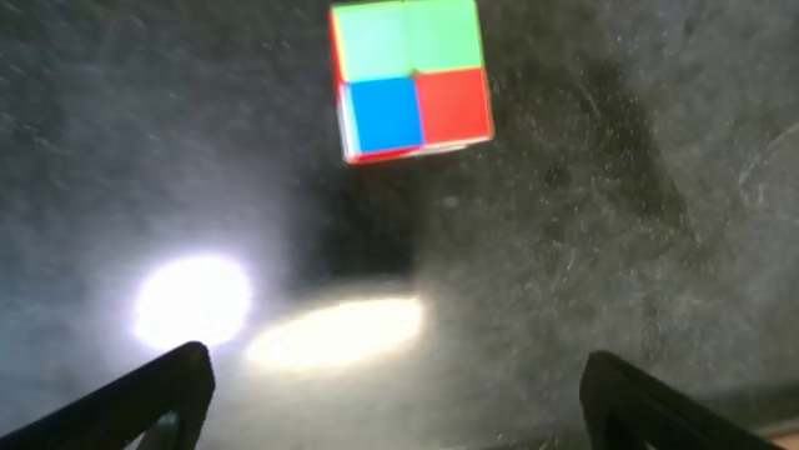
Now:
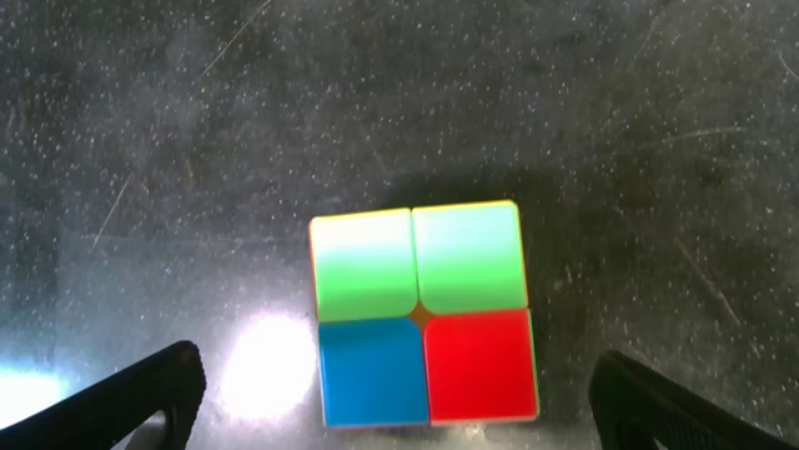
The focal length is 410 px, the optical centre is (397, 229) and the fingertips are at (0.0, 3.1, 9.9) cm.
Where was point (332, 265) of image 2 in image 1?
[352, 42]
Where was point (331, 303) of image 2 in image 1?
[353, 69]
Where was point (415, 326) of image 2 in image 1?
[410, 82]
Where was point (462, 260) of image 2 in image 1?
[440, 36]
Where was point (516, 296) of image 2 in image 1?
[475, 59]
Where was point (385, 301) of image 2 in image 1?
[389, 66]
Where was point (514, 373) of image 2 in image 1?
[475, 108]
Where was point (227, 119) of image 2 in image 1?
out of view
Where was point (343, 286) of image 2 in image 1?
[361, 57]
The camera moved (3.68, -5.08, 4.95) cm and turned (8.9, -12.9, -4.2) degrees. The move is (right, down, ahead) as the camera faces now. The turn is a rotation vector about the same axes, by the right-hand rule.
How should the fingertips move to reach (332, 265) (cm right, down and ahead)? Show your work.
Same point in image 1: (352, 42)
Lens distortion: small
Without the rotation = (352, 42) rotated by (-8.9, 12.9, 4.2) degrees = (456, 115)
Parallax in y = 115 - 265 = -150 px
Pixels from centre = 115 - 229 = -114 px
Depth = (focal length × move down - pixels from centre × move ahead) / parallax = (410 × (-5.08) - (-114) × 4.95) / (-150) = (-2082.8 - (-564.3)) / (-150) = -1518.5 / (-150) = 10.1 cm
Right of the camera = (x - centre x) × depth / focal length = (332 - 397) × 10.1 / 410 = -1.6 cm
Down from the camera = (y - centre y) × depth / focal length = (265 - 229) × 10.1 / 410 = 0.9 cm
From the fingertips = (right, down, depth) - fingertips = (-1.6, 0.9, 10.1) - (0.0, 3.1, 9.9) = (-1.6, -2.2, 0.2) cm
Between the fingers? maybe
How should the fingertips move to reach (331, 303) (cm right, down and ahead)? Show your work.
Same point in image 1: (353, 69)
Lens distortion: small
Without the rotation = (353, 69) rotated by (-8.9, 12.9, 4.2) degrees = (455, 139)
Parallax in y = 139 - 303 = -164 px
Pixels from centre = 139 - 229 = -90 px
Depth = (focal length × move down - pixels from centre × move ahead) / parallax = (410 × (-5.08) - (-90) × 4.95) / (-164) = (-2082.8 - (-445.5)) / (-164) = -1637.3 / (-164) = 10.0 cm
Right of the camera = (x - centre x) × depth / focal length = (331 - 397) × 10.0 / 410 = -1.6 cm
Down from the camera = (y - centre y) × depth / focal length = (303 - 229) × 10.0 / 410 = 1.8 cm
From the fingertips = (right, down, depth) - fingertips = (-1.6, 1.8, 10.0) - (0.0, 3.1, 9.9) = (-1.6, -1.3, 0.1) cm
Between the fingers? maybe
